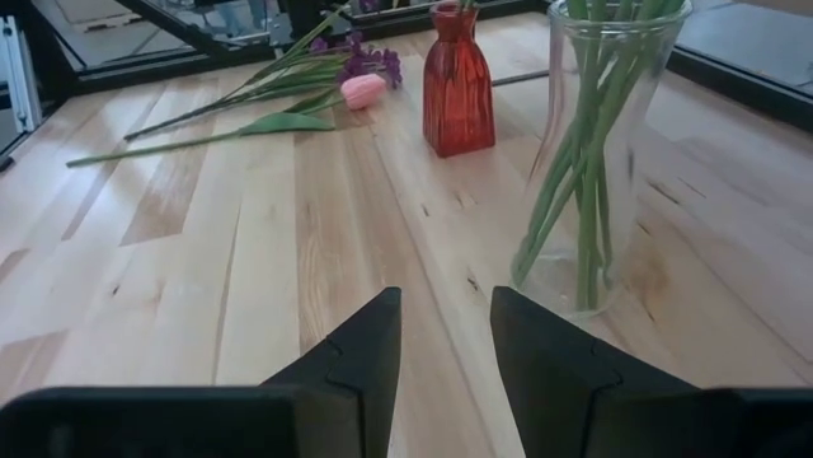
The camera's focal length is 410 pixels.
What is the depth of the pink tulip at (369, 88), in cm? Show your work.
Actual span ≈ 4.8 cm
Edges: (344, 97), (385, 83)
Span in pixels = √((385 − 344)² + (97 − 83)²) = 43 px
Distance = focal length × actual span / span in pixels = 410 × 4.8 / 43 = 45.8 cm
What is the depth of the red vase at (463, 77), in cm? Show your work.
Actual span ≈ 5.2 cm
Edges: (425, 80), (489, 76)
Span in pixels = √((489 − 425)² + (80 − 76)²) = 64 px
Distance = focal length × actual span / span in pixels = 410 × 5.2 / 64 = 33.3 cm
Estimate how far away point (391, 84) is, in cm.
48.8
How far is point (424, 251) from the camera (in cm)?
26.7
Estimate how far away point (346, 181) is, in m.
0.34
